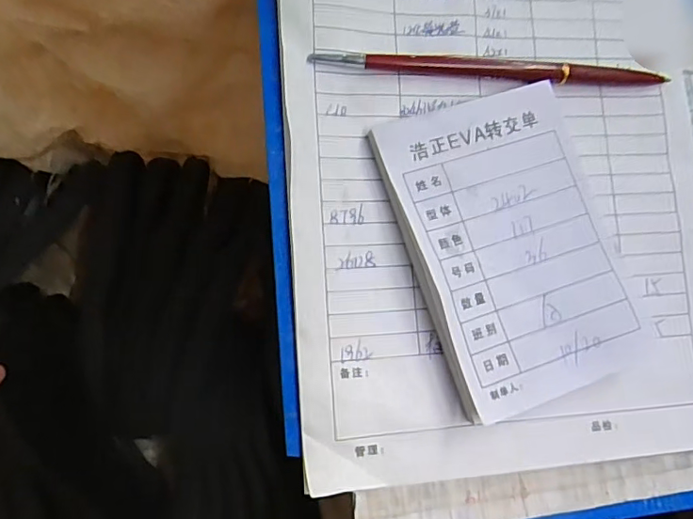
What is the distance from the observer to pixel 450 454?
0.708 ft

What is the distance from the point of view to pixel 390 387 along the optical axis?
0.21m

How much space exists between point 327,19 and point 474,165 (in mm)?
87

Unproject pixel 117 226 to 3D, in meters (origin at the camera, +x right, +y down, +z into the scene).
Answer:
(-0.213, -0.031, 0.500)

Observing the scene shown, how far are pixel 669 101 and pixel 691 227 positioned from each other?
60 mm

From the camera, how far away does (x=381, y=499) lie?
209 mm

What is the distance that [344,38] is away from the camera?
23.0cm

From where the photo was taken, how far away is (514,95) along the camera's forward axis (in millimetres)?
236

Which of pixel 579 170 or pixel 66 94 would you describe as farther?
pixel 66 94

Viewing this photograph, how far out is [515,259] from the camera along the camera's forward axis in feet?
0.73

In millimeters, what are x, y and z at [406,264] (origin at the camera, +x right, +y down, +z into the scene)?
(25, 2, 225)

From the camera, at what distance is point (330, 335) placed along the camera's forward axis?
0.698 ft

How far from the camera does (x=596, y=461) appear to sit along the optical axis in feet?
0.74

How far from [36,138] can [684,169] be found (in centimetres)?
44.8

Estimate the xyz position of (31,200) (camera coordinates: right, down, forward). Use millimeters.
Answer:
(-291, -54, 497)

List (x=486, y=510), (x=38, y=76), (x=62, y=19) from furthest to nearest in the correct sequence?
1. (x=38, y=76)
2. (x=62, y=19)
3. (x=486, y=510)

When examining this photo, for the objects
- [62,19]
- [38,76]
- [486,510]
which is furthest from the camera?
[38,76]

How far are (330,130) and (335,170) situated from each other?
17 millimetres

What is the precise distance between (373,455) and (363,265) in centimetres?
7.5

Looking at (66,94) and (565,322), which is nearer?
(565,322)

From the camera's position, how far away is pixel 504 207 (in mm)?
227

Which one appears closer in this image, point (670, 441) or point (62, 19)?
point (670, 441)

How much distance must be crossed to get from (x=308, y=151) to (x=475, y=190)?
0.07 metres
